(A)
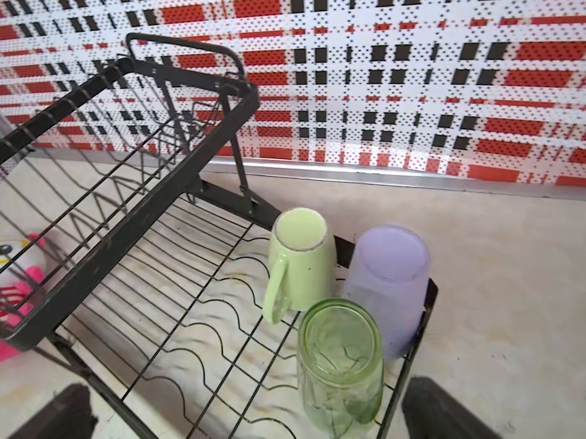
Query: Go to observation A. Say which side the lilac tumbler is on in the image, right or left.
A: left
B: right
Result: B
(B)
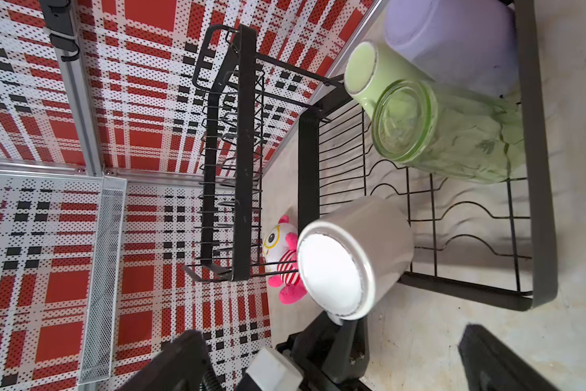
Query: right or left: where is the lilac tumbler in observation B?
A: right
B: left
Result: A
